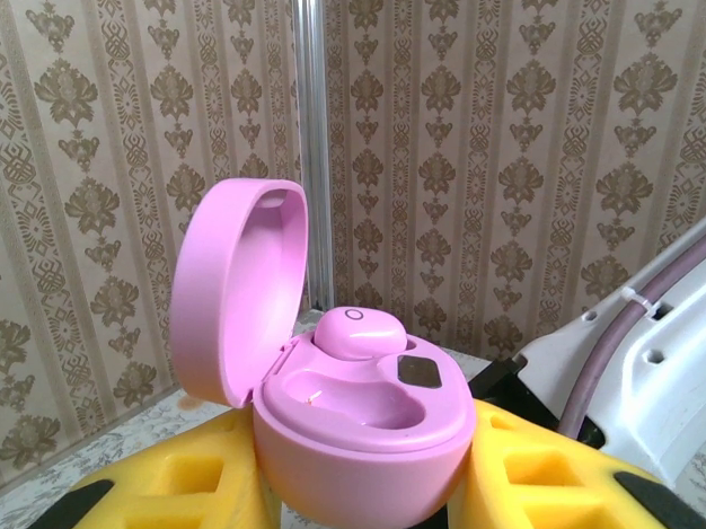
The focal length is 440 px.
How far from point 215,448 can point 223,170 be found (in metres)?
0.705

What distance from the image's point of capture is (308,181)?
0.891 metres

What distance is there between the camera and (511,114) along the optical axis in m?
0.663

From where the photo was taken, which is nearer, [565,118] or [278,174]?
[565,118]

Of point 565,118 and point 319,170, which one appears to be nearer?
point 565,118

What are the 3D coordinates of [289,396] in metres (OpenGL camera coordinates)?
(-0.011, -0.022, -0.073)

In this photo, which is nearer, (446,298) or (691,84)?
(691,84)

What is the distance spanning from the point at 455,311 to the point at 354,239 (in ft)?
0.815

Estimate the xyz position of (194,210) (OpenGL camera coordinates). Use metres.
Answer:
(-0.250, 0.085, -0.692)

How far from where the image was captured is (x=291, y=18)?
30.93 inches

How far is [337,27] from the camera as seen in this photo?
78.2cm

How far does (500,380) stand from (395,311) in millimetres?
708

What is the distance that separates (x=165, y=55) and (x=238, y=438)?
665mm

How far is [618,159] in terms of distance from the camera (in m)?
0.601

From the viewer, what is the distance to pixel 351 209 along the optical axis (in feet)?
2.905

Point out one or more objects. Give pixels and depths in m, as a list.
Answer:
- open glossy pink charging case (361,437): 0.062 m

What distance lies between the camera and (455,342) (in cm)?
84.1

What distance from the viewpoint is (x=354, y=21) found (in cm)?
76.1
